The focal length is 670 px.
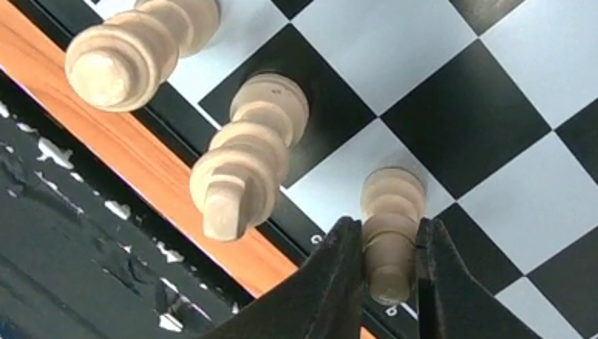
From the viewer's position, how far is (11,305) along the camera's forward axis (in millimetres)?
226

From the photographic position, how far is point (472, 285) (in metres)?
0.100

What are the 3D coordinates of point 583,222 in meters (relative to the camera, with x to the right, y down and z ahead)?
(0.077, 0.015, 0.171)

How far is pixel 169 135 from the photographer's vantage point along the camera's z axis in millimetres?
174

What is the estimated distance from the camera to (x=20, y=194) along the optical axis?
0.208 meters

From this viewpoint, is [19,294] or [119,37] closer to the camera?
[119,37]

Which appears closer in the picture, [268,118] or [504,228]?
[268,118]

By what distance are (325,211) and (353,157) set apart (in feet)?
0.058

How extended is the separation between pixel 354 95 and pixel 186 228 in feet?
0.236

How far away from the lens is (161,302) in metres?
0.220

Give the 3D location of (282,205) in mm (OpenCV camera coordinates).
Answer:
(-4, 9, 179)

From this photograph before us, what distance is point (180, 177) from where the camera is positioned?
0.198 meters

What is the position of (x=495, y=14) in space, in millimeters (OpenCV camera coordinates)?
(46, -36, 150)

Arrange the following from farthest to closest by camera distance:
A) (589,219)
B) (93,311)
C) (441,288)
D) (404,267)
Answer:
(93,311) > (589,219) > (404,267) > (441,288)

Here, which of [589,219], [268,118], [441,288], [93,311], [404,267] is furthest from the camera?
[93,311]

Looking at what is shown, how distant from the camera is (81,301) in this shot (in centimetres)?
22.2

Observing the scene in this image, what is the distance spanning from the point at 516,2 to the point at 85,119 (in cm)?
12.0

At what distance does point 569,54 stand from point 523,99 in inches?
0.61

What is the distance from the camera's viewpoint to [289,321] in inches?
3.53

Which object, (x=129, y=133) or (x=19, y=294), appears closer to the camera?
(x=129, y=133)

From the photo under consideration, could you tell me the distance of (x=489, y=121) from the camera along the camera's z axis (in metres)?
0.162

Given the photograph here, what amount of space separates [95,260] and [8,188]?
0.032 m

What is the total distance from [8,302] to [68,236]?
0.110ft
